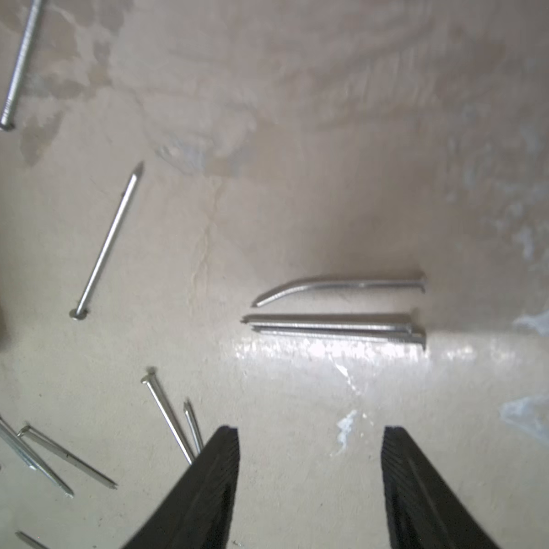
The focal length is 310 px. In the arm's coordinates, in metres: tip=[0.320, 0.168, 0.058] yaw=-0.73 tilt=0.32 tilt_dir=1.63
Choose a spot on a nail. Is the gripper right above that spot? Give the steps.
Nail: at (78, 313)
Where the gripper would land: (336, 367)
Error right in the image ~ -0.140 m
Error up in the image ~ 0.011 m
Image right, in the arm's axes = (cos(yaw), sin(yaw)) = (cos(-0.73), sin(-0.73)) = (0.745, -0.667)
Image up, in the arm's axes = (-sin(yaw), cos(yaw)) = (0.667, 0.745)
Move = error right * image right + error up * image up = -0.140 * (0.745, -0.667) + 0.011 * (0.667, 0.745) = (-0.097, 0.102) m
Goal = tip + move = (0.320, 0.168) + (-0.097, 0.102) = (0.223, 0.270) m
Length of the move = sqrt((-0.097)**2 + 0.102**2) = 0.141 m
Lined up (within 0.02 m)? 0.141 >= 0.02, so no
